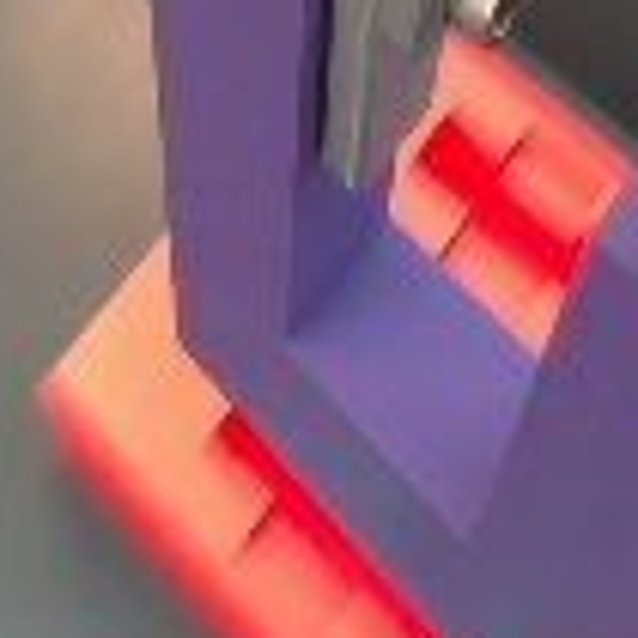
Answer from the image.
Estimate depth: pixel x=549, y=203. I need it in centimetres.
44.7

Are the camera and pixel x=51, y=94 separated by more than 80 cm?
nope

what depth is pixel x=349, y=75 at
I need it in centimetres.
12.2

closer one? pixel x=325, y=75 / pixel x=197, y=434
pixel x=325, y=75

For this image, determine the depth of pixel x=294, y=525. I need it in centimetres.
38.2

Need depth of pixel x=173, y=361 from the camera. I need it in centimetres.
38.8

